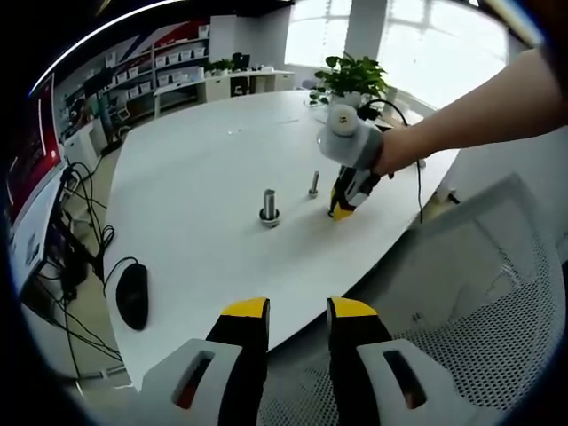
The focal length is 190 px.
[INFO] dist the surface at <366, 207> to the surface at <206, 295>: 349 mm
[INFO] the surface at <197, 243> camera depth: 287 mm
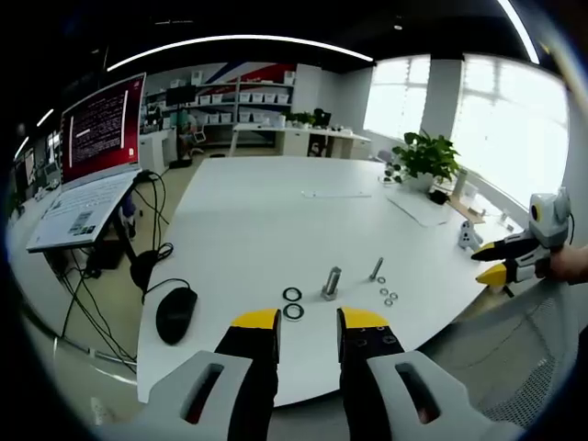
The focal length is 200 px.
[INFO] dist the surface at <182, 84> to the surface at <389, 65>: 5393 mm
[INFO] the surface at <182, 84> camera depth: 3598 mm
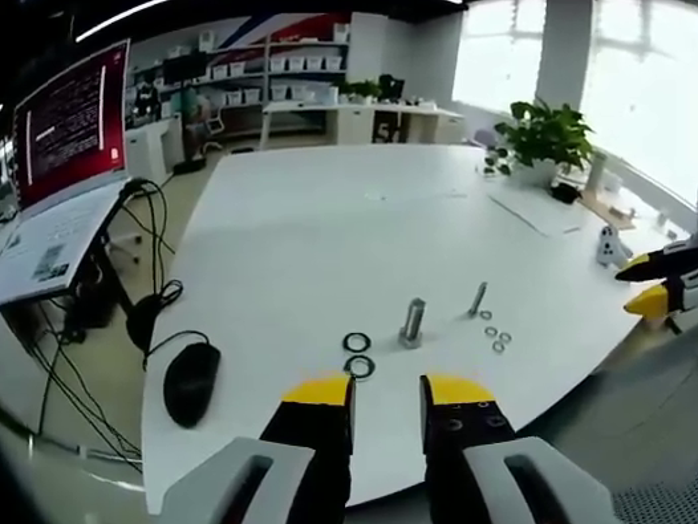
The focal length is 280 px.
[INFO] dist the surface at <406, 227> to the surface at <142, 254>: 2289 mm
[INFO] the surface at <435, 96> camera depth: 4086 mm
